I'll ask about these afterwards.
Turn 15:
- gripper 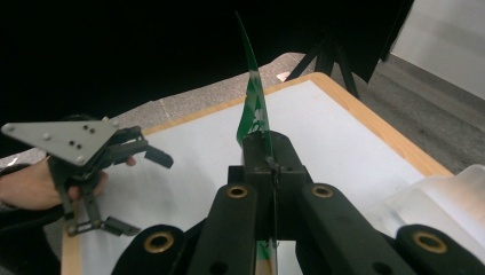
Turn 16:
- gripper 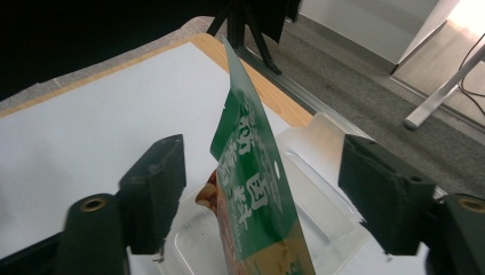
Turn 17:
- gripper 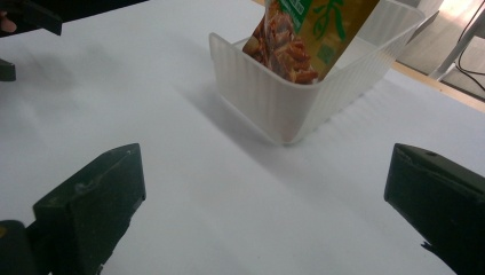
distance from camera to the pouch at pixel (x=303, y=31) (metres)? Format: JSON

{"value_m": 0.220}

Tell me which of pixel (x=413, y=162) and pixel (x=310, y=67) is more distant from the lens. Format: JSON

{"value": "pixel (x=310, y=67)"}

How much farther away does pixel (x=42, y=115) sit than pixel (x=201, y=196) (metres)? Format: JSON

{"value_m": 0.056}

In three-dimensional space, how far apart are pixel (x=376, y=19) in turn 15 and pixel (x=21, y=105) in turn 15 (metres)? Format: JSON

{"value_m": 1.598}

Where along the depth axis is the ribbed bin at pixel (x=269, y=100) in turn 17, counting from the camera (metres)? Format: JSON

{"value_m": 0.231}

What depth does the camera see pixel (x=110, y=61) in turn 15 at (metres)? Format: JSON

{"value_m": 1.030}

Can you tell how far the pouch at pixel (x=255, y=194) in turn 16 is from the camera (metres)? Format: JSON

{"value_m": 0.150}

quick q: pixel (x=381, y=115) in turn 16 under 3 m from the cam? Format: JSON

{"value": true}

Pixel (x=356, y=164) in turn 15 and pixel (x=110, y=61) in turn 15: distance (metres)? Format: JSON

{"value_m": 1.030}

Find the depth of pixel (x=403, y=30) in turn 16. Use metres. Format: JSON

{"value_m": 1.381}

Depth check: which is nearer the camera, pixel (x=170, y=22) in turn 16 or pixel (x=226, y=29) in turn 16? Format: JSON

{"value": "pixel (x=170, y=22) in turn 16"}

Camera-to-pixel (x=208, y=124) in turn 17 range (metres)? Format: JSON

{"value_m": 0.294}

